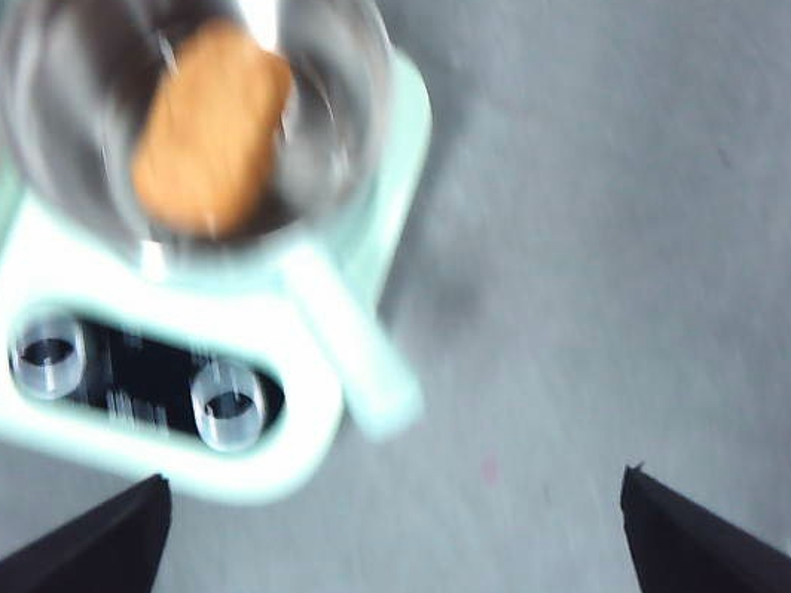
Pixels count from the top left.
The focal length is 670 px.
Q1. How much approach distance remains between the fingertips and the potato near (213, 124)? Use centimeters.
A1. Approximately 17.4 centimeters.

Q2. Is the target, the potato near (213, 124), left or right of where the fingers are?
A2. Left.

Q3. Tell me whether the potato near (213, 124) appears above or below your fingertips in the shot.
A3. Above.

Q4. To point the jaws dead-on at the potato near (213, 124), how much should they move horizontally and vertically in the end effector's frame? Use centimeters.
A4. Left 7.3 centimeters, up 5.3 centimeters.

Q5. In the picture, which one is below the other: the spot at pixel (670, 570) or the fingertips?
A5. The spot at pixel (670, 570).

